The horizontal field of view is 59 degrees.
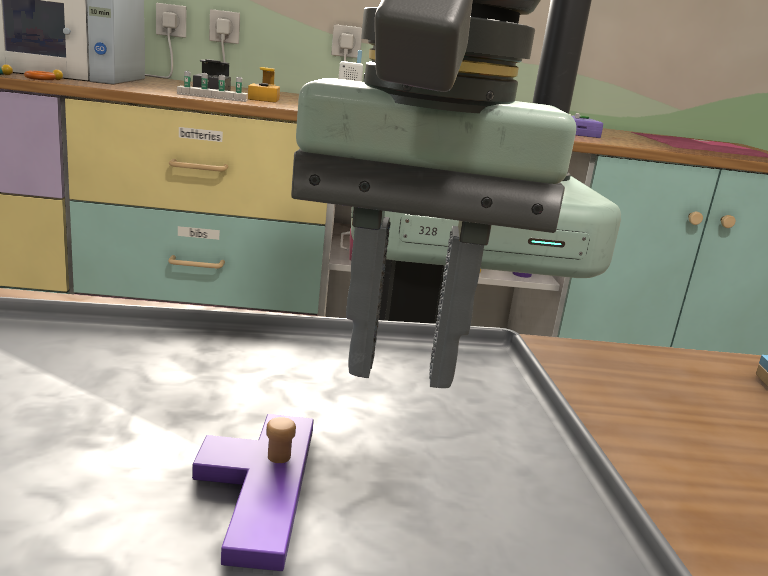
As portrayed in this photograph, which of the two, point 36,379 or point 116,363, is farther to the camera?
point 116,363

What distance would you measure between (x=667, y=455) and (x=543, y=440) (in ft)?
0.268

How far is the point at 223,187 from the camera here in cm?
161.0

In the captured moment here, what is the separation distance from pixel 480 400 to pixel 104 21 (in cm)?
149.8

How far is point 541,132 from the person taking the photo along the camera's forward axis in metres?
0.264

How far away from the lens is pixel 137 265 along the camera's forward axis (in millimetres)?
1667

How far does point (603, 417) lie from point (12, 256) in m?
1.596

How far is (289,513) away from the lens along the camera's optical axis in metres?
0.311

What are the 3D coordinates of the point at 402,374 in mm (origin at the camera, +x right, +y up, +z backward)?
(13, -61, -478)

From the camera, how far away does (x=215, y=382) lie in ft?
1.435

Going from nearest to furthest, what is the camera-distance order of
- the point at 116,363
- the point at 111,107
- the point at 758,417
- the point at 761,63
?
the point at 116,363 < the point at 758,417 < the point at 111,107 < the point at 761,63

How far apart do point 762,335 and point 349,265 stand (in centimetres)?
111.9

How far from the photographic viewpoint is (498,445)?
40.4cm

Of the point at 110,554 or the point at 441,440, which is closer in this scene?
the point at 110,554

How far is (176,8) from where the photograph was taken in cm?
190.0

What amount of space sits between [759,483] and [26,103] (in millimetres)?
1616

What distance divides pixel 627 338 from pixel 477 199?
5.389 feet

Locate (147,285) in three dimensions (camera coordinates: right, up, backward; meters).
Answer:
(-0.591, 0.006, -1.686)

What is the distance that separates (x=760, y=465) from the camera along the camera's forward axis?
426mm

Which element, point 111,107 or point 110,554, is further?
point 111,107

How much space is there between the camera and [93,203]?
5.286 feet

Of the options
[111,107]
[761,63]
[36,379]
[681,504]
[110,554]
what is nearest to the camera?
[110,554]

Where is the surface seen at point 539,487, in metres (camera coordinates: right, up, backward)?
(0.085, -0.109, -0.369)
